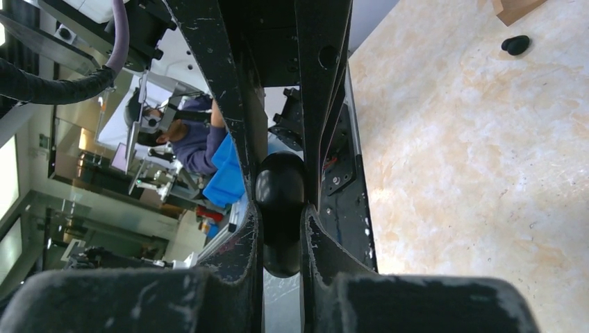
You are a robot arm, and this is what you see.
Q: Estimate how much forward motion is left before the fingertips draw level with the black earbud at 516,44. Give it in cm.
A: Roughly 22.8 cm
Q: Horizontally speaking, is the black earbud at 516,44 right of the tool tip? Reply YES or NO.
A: YES
